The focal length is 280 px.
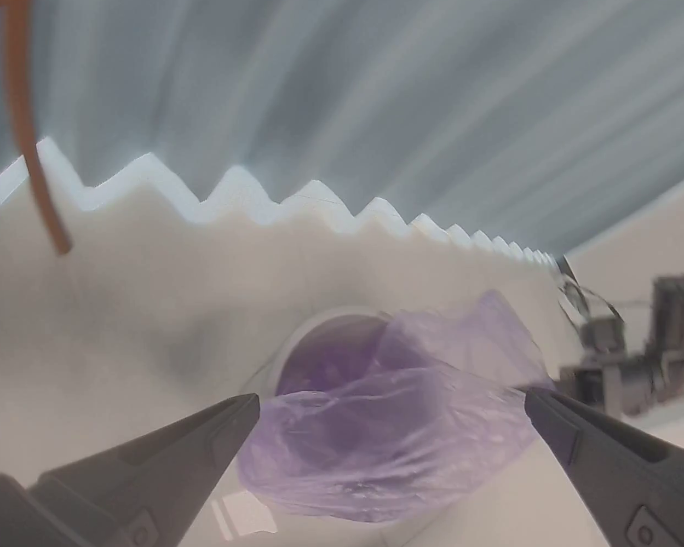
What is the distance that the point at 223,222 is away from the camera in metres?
0.543

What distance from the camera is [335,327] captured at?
0.311 metres

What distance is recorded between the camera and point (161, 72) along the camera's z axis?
34.2 cm

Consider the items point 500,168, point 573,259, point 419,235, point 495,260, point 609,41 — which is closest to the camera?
point 609,41

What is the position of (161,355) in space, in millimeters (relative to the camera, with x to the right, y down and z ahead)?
(-271, 123, 388)

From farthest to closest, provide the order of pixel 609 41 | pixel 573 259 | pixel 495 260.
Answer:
pixel 573 259 → pixel 495 260 → pixel 609 41

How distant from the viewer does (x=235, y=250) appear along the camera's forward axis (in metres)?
0.533

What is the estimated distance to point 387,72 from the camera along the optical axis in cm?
35.7

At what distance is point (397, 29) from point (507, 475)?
3.360ft

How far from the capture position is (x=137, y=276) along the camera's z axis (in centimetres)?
41.3

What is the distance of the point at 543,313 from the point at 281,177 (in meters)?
1.383

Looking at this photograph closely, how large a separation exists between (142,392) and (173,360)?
0.218ft

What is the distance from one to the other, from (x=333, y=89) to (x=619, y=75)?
656mm

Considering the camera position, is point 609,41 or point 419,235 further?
point 419,235

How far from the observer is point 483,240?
114.4 centimetres

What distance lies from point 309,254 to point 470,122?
1.562 ft

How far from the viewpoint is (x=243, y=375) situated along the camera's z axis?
0.443m

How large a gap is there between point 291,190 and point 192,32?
345mm

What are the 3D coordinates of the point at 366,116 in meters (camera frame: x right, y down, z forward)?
(0.041, -0.303, 0.502)

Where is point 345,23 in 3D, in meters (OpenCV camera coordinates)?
(-0.007, -0.344, 0.310)

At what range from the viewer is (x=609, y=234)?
144.0cm

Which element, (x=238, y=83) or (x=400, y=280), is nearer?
(x=238, y=83)

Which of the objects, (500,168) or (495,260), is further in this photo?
(495,260)
